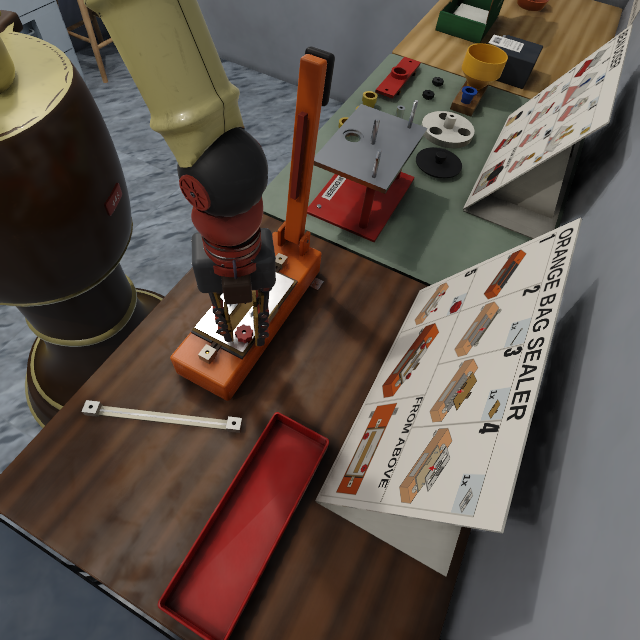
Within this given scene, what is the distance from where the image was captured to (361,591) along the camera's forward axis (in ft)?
1.797

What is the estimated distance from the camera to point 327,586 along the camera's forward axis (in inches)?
21.57

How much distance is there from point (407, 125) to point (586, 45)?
1.032 metres

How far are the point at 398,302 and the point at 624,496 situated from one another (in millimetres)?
508

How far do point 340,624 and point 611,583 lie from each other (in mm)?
345

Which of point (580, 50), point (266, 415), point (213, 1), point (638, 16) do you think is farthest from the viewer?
point (213, 1)

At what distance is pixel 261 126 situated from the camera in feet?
7.497

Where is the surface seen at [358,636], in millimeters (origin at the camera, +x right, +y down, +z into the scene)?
(46, 380, 522)

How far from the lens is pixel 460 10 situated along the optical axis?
1.464 m

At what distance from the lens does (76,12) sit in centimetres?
243.6

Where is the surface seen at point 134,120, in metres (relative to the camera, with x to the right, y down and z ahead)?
(-0.951, -1.023, 2.229)

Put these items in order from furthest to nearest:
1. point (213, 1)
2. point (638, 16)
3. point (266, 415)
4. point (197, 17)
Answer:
1. point (213, 1)
2. point (638, 16)
3. point (266, 415)
4. point (197, 17)

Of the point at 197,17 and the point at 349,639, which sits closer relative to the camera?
the point at 197,17

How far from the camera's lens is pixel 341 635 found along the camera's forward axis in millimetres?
522

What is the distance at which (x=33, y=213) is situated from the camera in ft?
2.136

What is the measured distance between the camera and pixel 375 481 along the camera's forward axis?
52.2 cm

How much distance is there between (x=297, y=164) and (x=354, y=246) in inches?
10.61

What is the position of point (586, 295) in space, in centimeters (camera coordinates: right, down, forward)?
(37.0, -3.4, 60.5)

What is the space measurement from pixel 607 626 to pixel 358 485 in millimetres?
295

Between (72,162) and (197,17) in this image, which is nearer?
(197,17)

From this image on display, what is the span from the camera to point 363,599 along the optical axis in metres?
0.543

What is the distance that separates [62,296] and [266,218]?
1.361 feet

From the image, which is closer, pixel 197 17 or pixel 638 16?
pixel 197 17
